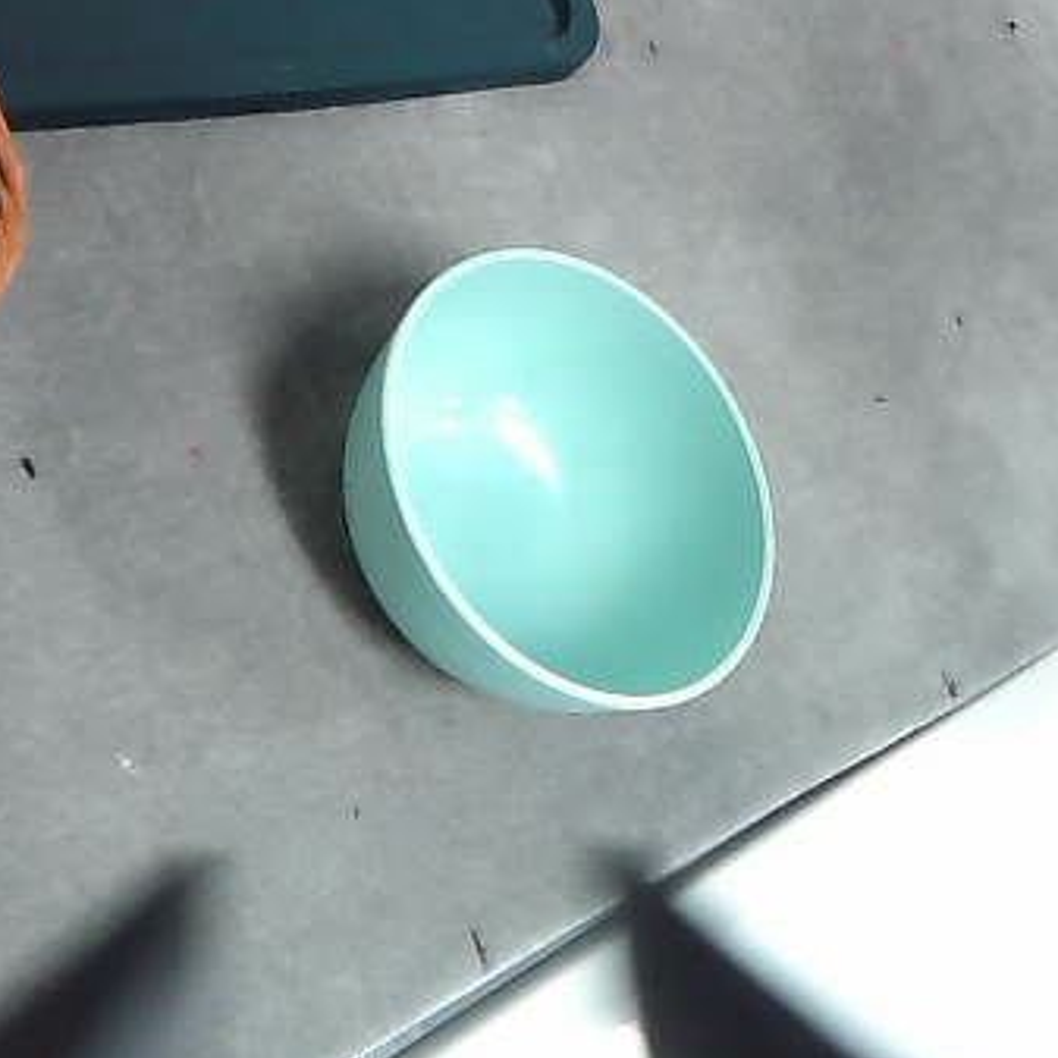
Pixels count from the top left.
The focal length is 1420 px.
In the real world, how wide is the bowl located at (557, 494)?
12.0 cm

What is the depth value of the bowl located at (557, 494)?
41.0 cm

